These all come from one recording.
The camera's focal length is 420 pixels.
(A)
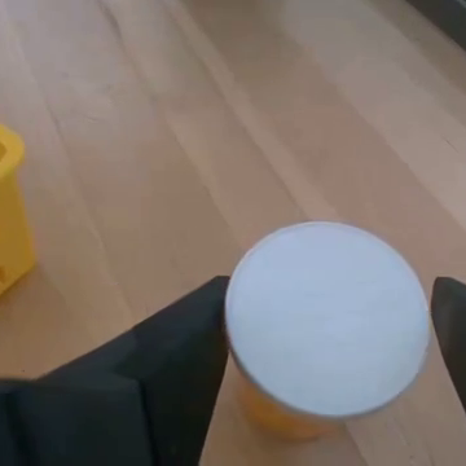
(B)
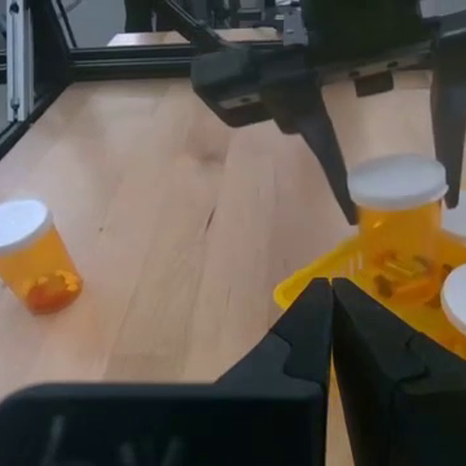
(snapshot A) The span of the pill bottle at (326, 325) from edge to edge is 45 millimetres.
